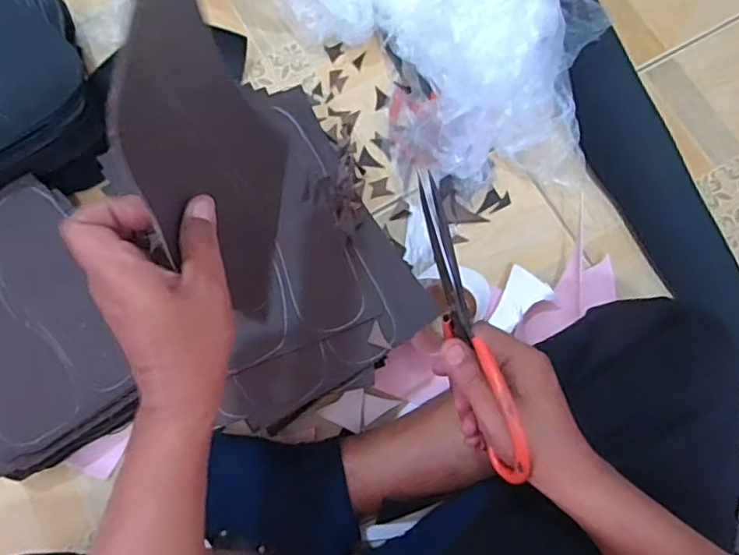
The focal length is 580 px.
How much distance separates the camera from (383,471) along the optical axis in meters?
0.541

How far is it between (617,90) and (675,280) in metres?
0.231

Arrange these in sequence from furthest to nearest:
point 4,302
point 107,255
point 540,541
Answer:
1. point 4,302
2. point 540,541
3. point 107,255

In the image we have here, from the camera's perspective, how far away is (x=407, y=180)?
675mm

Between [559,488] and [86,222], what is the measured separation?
0.329m

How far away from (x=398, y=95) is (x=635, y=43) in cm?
30.7

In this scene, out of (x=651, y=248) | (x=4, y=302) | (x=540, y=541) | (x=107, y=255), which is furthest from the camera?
(x=651, y=248)

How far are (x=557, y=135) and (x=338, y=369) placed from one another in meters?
0.383

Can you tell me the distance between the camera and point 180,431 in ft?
1.044

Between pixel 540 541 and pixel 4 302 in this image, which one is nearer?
pixel 540 541

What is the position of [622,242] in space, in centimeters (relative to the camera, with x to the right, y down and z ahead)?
(28.8, -4.0, 66.5)

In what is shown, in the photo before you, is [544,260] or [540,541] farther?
[544,260]

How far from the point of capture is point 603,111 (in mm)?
685

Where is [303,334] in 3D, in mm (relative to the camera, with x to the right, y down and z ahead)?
(-61, 53, 539)

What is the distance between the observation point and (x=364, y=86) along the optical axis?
0.714 meters

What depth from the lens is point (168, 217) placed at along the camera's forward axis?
1.097 feet

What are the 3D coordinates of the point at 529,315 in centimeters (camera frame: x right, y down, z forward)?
(17.3, 4.1, 63.3)

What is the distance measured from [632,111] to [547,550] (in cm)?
50.1

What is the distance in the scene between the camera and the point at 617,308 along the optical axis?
1.751ft

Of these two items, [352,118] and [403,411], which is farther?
[352,118]

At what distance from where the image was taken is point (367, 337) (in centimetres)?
53.5

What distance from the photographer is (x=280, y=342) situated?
21.07 inches

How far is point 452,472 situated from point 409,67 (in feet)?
1.508
